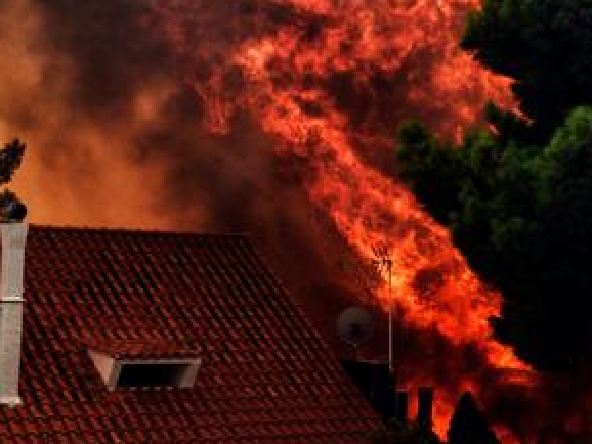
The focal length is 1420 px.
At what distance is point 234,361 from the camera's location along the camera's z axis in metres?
29.6

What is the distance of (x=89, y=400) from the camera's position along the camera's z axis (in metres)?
27.0

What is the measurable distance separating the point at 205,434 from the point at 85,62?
28846 mm

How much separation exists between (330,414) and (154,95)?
25.2m

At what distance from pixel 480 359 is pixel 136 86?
18808 millimetres

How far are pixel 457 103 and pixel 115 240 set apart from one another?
1511 centimetres

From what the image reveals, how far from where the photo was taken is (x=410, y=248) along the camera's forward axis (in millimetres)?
42164

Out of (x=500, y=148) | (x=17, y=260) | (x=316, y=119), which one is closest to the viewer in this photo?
(x=17, y=260)

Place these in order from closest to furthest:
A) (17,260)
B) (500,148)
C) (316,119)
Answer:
(17,260)
(500,148)
(316,119)

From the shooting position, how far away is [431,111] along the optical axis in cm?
4408

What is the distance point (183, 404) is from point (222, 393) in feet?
3.31

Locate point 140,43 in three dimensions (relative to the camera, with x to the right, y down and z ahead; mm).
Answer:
(-5745, -6572, 52060)

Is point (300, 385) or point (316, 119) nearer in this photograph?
point (300, 385)

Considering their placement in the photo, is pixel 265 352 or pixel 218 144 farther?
pixel 218 144

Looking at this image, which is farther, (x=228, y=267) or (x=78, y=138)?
(x=78, y=138)

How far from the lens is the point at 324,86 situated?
4620cm

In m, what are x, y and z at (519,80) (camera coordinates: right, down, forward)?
(5.08, -3.22, 32.28)

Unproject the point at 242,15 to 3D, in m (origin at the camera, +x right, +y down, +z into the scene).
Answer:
(-1.85, -7.19, 49.07)

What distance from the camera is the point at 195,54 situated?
50.5 metres

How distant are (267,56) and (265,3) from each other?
2055mm

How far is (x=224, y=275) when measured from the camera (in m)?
32.5

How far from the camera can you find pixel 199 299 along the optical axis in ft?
103

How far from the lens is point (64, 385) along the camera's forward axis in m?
27.1
